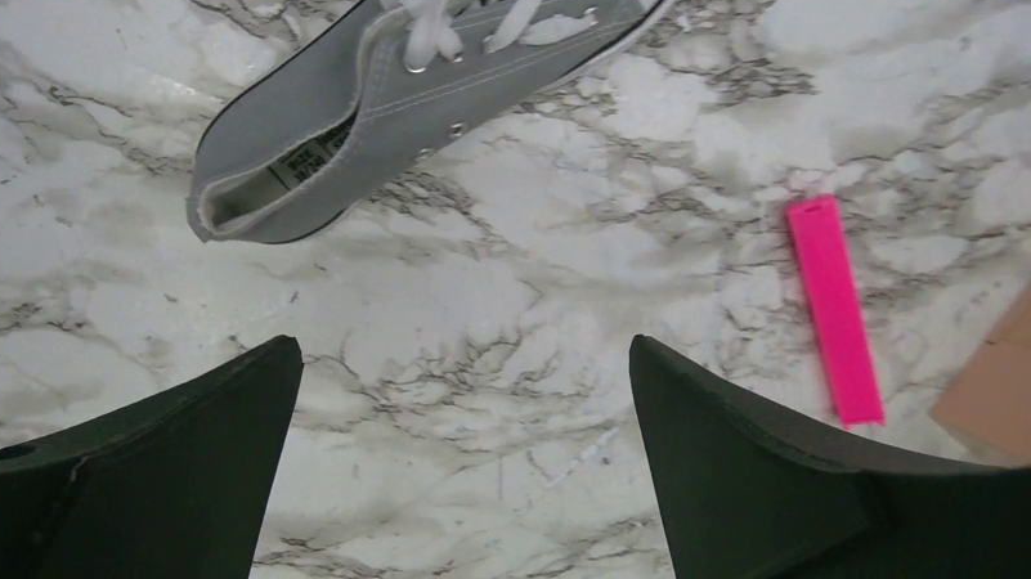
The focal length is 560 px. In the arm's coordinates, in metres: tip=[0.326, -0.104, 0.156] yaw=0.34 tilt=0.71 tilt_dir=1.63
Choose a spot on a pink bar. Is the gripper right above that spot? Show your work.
Pink bar: pixel (834, 306)
Where the gripper would land: (410, 261)
Gap right in the image ≈ 0.249 m
Gap up in the image ≈ -0.035 m
Image right, in the arm's axes = (cos(yaw), sin(yaw)) = (cos(0.34), sin(0.34)) = (0.943, 0.333)
Image up, in the arm's axes = (-sin(yaw), cos(yaw)) = (-0.333, 0.943)
Move = gap right * image right + gap up * image up = 0.249 * (0.943, 0.333) + (-0.035) * (-0.333, 0.943) = (0.246, 0.050) m
Goal = tip + move = (0.326, -0.104) + (0.246, 0.050) = (0.572, -0.054) m
Distance to move = sqrt(0.246^2 + 0.050^2) = 0.251 m
Lined up (within 0.02 m)? 0.251 >= 0.02, so no
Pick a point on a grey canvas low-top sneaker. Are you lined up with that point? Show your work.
Grey canvas low-top sneaker: pixel (429, 76)
Where the gripper would land: (410, 261)
Gap right in the image ≈ 0.003 m
Gap up in the image ≈ 0.080 m
Image right, in the arm's axes = (cos(yaw), sin(yaw)) = (cos(0.34), sin(0.34)) = (0.943, 0.333)
Image up, in the arm's axes = (-sin(yaw), cos(yaw)) = (-0.333, 0.943)
Move = gap right * image right + gap up * image up = 0.003 * (0.943, 0.333) + 0.080 * (-0.333, 0.943) = (-0.024, 0.076) m
Goal = tip + move = (0.326, -0.104) + (-0.024, 0.076) = (0.302, -0.028) m
Distance to move = sqrt((-0.024)^2 + 0.076^2) = 0.080 m
Lined up (within 0.02 m)? 0.080 >= 0.02, so no
